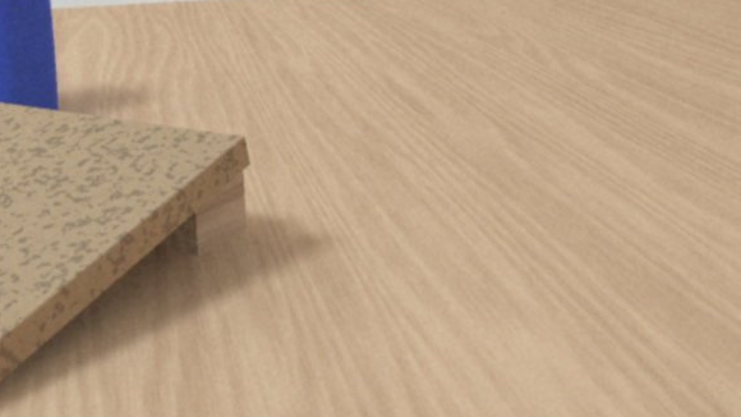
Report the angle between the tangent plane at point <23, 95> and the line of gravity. 2°
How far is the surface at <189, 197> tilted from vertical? 0°
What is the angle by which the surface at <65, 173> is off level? 13°
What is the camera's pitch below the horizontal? 19°
